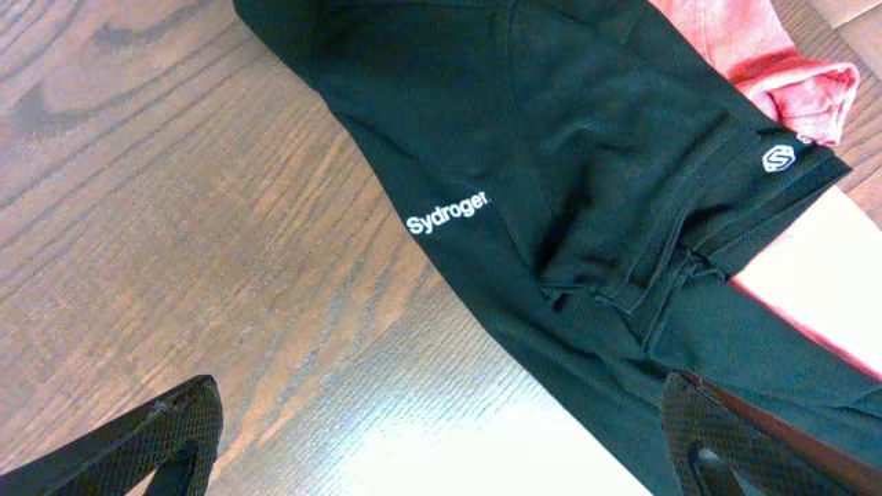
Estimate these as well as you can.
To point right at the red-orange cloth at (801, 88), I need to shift 9.3in right and 1.8in up.
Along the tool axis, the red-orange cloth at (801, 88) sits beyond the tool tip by 9.2in.
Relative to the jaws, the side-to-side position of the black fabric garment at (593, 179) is 4.0in right.
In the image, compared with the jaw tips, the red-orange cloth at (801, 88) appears higher.
